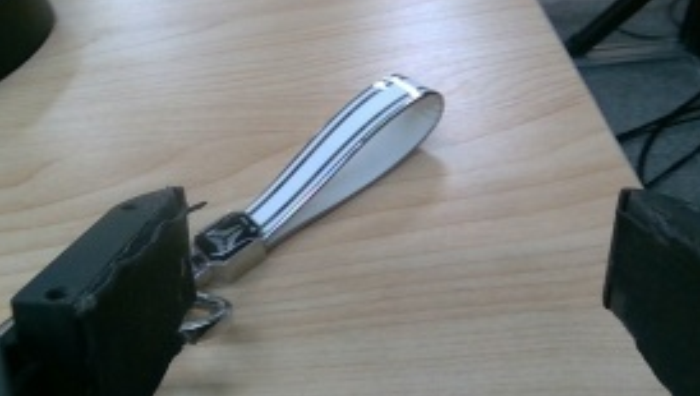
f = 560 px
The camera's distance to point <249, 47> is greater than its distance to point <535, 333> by twelve centimetres.
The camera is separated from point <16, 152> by twenty-two centimetres.
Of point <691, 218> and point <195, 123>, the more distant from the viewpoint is point <195, 123>.
